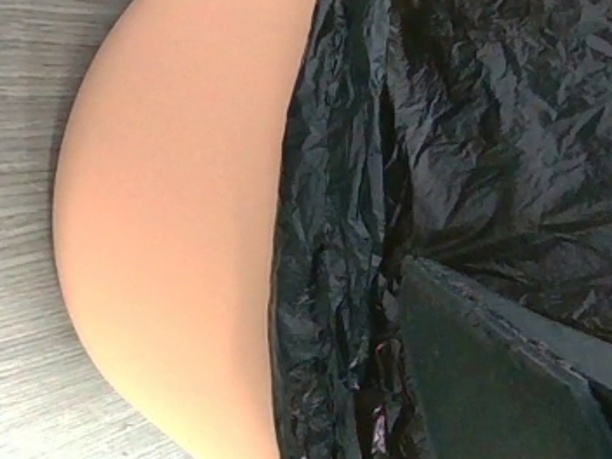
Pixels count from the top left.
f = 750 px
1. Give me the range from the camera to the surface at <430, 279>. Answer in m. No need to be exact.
About 0.14m from the camera.
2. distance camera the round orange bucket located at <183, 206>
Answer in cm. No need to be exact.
The camera is 19cm from the round orange bucket located at <183, 206>.
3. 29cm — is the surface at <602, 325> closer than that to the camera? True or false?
True
